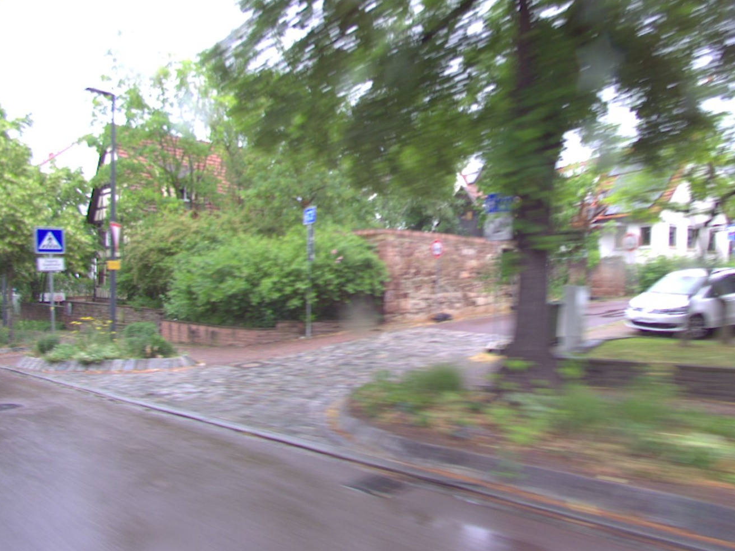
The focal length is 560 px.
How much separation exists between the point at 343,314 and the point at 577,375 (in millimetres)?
12788

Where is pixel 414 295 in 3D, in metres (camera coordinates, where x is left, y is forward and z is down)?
(-1.62, 19.08, 0.66)

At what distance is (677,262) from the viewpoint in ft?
53.9

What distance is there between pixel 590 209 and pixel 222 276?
17178mm

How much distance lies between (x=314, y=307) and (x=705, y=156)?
36.9ft

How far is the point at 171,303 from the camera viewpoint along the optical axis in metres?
22.3

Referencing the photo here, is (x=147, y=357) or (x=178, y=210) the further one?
(x=178, y=210)

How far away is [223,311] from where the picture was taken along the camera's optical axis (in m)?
17.6

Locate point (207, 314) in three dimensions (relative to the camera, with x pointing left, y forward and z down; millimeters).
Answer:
(5113, 18452, 1225)

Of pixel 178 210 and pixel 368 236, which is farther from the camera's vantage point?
pixel 178 210

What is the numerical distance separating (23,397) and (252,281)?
7781 millimetres

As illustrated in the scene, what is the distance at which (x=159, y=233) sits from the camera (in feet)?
71.0

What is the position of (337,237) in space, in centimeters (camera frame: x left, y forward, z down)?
(96, 1840, -118)

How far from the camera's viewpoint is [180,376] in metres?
11.7

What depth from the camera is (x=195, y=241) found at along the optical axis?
2059 centimetres

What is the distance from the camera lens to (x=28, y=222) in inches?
673

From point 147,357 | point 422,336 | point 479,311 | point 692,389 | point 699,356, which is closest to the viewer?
point 692,389

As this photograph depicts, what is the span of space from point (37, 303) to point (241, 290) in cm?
2516

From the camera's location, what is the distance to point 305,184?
850 inches

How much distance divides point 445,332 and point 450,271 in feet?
14.0

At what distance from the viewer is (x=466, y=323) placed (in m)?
18.1

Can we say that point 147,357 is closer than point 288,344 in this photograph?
Yes

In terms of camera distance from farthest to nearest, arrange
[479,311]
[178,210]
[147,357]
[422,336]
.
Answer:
[178,210] > [479,311] > [422,336] > [147,357]
